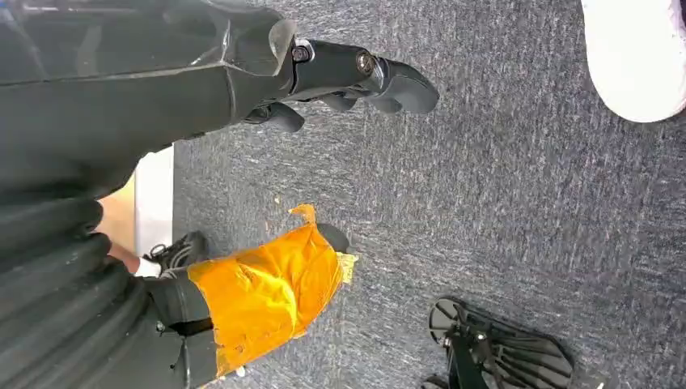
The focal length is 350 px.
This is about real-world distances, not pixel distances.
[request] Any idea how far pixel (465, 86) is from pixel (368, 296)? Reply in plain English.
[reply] The distance is about 472 mm.
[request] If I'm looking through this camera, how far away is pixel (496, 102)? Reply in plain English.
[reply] The depth is 566 mm.
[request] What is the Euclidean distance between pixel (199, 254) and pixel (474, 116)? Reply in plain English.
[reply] 948 mm or so.
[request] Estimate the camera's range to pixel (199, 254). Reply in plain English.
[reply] Roughly 1134 mm from the viewpoint.
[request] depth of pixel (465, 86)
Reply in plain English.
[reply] 592 mm.
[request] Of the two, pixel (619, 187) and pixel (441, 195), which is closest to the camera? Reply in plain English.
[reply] I'd say pixel (619, 187).
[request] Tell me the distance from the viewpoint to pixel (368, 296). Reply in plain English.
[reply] The depth is 768 mm.
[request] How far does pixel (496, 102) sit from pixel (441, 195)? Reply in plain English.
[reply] My estimate is 184 mm.
